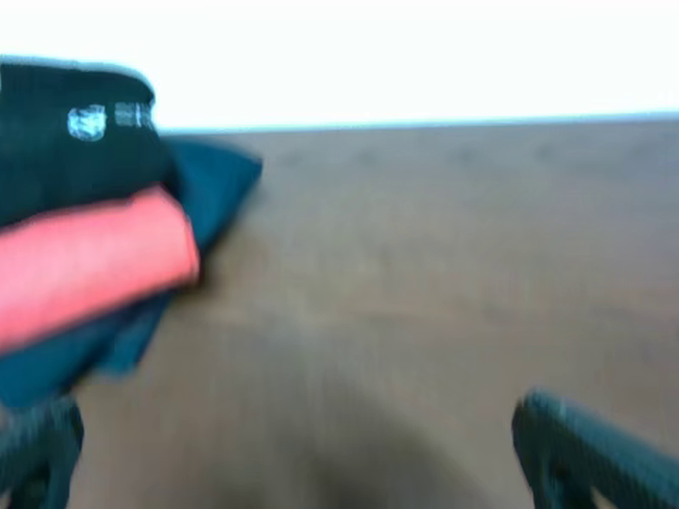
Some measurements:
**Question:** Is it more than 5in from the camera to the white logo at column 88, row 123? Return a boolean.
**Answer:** True

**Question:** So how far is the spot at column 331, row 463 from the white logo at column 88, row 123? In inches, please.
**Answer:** 10in.

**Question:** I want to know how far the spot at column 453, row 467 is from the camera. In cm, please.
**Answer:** 25cm.

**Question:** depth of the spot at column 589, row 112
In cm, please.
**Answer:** 63cm.

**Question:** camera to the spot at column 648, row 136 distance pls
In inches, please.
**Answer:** 23in.

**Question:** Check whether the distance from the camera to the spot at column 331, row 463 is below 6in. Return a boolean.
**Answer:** False

